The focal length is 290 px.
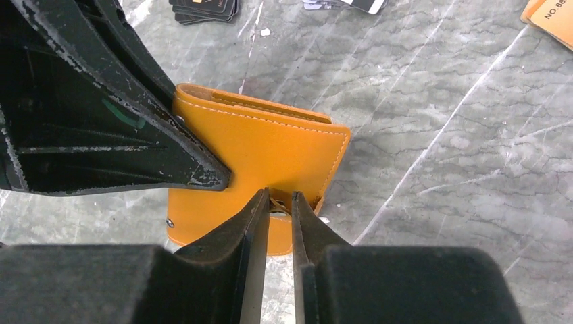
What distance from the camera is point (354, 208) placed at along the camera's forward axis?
194mm

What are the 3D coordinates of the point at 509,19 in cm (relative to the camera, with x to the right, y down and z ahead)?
(12.6, -8.2, 16.7)

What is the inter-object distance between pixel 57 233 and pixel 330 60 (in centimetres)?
30.7

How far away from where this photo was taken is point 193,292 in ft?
0.148

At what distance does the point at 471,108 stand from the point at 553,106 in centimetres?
3.9

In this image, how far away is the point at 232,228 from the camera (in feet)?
0.306

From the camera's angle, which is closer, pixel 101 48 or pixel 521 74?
pixel 101 48

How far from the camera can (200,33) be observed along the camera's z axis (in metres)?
0.234

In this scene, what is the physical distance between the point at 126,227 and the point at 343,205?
194 mm

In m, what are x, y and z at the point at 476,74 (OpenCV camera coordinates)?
(0.110, -0.051, 0.172)

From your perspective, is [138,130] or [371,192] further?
[371,192]

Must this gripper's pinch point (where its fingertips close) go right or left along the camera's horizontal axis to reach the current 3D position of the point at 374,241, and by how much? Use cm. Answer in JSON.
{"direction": "right", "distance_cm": 5.9}

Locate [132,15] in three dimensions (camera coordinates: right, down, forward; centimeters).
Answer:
(-14.1, -12.9, 25.7)

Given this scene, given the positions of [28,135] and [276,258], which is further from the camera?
[276,258]

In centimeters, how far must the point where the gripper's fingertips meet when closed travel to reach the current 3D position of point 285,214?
1.2

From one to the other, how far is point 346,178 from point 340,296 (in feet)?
0.556

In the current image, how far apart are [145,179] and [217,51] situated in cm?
13.3

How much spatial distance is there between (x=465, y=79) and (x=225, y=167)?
0.149m

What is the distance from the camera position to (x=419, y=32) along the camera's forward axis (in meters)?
0.182

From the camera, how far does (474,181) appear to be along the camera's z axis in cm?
17.2

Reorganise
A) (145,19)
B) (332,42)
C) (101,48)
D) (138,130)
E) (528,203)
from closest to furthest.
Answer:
1. (101,48)
2. (138,130)
3. (528,203)
4. (332,42)
5. (145,19)

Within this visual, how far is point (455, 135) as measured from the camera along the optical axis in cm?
17.6

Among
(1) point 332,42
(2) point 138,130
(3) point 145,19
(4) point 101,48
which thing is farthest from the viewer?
(3) point 145,19

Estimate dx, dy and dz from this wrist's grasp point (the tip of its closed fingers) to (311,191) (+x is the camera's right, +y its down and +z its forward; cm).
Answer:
(1.6, -0.2, 0.6)

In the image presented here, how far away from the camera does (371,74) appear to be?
0.629ft

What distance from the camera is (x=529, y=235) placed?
163 mm

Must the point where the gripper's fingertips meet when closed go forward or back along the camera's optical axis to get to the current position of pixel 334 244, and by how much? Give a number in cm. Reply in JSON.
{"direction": "back", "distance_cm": 6.9}
